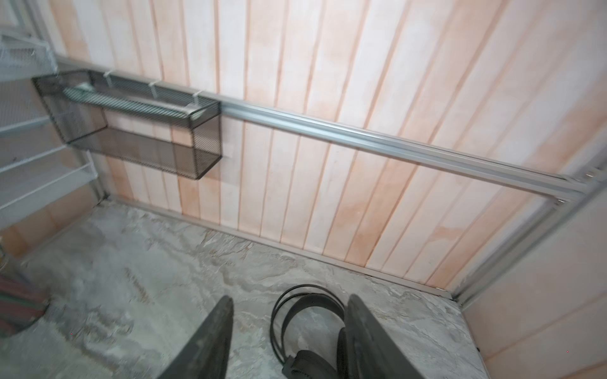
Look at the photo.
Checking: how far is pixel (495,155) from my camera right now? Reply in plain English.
Maybe 44.2 cm.
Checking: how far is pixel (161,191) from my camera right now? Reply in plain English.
Maybe 70.3 cm.
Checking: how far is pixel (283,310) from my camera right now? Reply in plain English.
Maybe 51.8 cm.
